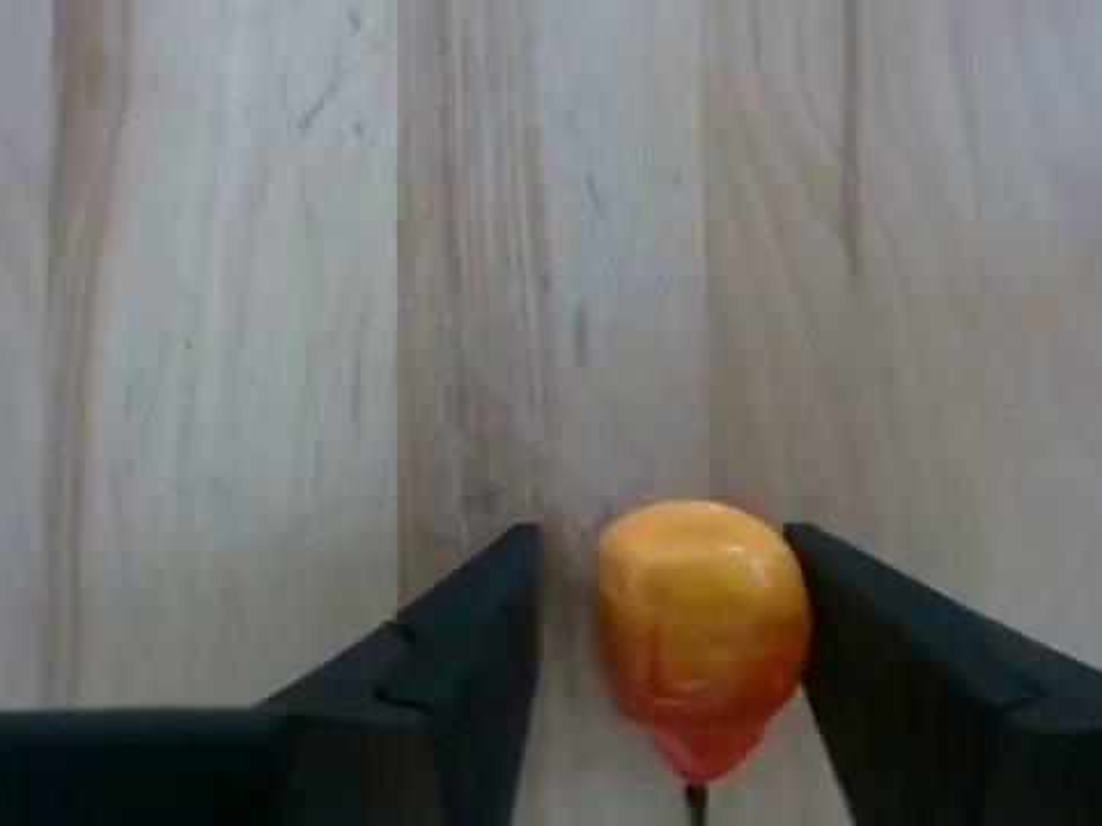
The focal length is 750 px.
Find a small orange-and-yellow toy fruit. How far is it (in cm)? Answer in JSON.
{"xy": [701, 588], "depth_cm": 9.0}
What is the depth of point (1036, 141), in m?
0.127
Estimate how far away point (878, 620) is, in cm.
7.6
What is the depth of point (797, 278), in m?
0.119
